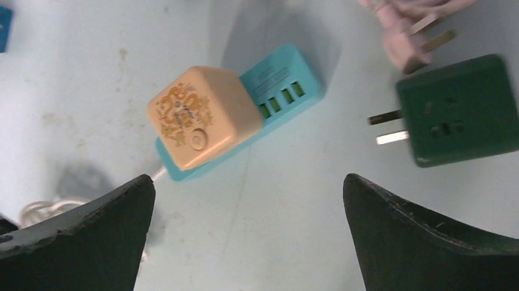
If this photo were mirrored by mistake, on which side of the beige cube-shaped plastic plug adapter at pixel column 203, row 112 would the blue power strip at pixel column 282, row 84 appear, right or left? left
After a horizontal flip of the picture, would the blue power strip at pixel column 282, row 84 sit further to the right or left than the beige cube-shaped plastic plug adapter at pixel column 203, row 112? left
